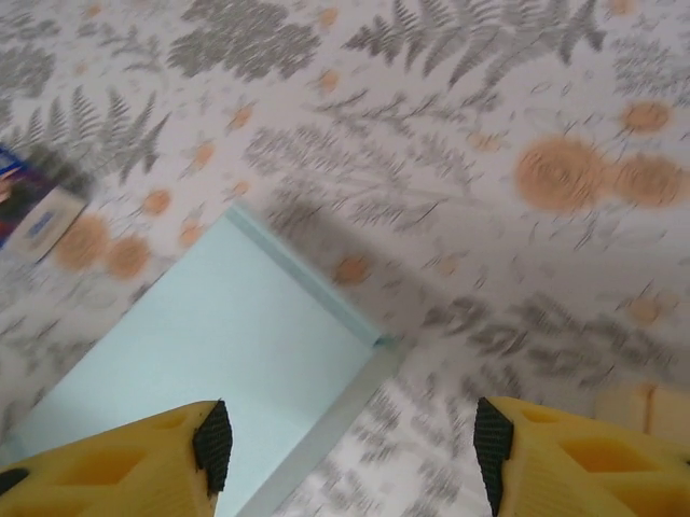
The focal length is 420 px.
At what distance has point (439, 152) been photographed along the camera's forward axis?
0.785 feet

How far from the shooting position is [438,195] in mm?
230

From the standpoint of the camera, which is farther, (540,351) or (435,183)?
(435,183)

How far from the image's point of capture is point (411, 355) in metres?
0.203

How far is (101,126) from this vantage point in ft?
1.003

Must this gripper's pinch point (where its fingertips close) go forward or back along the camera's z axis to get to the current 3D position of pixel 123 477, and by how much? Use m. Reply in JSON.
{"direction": "back", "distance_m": 0.026}

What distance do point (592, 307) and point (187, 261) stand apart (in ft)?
0.623

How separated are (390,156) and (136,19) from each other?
0.854ft

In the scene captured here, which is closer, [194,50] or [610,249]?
[610,249]

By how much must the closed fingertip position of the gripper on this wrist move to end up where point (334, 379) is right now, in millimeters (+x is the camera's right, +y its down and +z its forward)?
(-6, 12, 70)

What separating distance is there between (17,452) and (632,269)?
0.947 feet

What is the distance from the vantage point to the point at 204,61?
1.007ft

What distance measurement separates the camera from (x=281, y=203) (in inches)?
9.81

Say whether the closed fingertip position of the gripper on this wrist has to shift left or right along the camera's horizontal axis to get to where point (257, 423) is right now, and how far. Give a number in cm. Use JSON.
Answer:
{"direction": "left", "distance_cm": 3.7}

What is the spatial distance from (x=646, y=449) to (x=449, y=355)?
0.441ft

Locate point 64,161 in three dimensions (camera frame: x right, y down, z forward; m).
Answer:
(-0.206, -0.070, 0.302)

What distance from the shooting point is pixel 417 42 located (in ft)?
0.889

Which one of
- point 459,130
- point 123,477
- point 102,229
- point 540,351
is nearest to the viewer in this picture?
point 123,477

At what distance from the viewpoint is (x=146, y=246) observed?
0.850 feet

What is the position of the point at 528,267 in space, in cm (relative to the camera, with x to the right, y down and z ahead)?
(8.9, 0.5, 20.6)

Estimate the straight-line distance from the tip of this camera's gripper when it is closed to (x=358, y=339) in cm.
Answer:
7.4

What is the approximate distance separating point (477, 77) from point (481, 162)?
6.0cm

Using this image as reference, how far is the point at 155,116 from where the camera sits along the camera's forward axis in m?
0.298

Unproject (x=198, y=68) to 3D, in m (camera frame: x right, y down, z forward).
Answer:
(-0.109, -0.139, 0.306)

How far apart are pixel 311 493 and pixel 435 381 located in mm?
76

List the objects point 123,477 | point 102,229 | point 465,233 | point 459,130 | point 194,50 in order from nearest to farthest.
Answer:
point 123,477
point 465,233
point 459,130
point 102,229
point 194,50

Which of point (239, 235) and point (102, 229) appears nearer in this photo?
point (239, 235)
